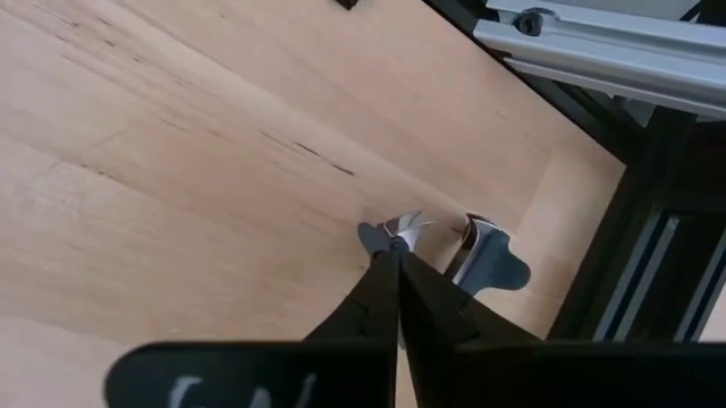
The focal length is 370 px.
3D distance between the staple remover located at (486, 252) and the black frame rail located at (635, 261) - 8.0cm
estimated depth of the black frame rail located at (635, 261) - 16.7cm
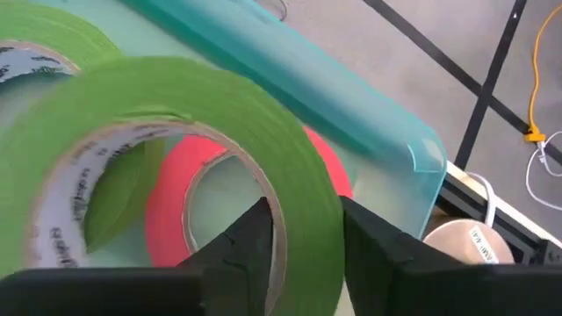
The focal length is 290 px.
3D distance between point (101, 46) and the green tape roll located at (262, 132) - 10.5cm
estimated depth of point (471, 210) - 21.9cm
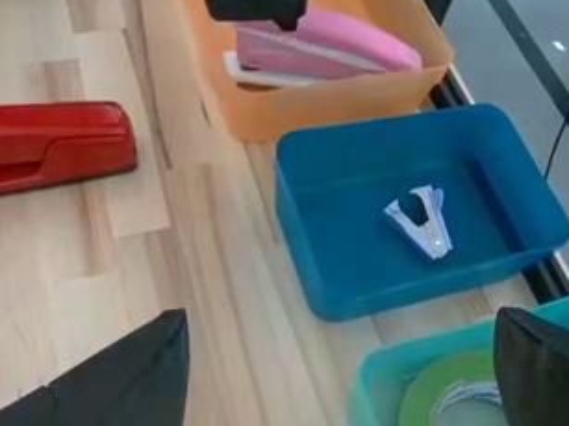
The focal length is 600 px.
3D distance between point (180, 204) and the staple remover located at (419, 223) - 18.3cm
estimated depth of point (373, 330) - 42.1cm
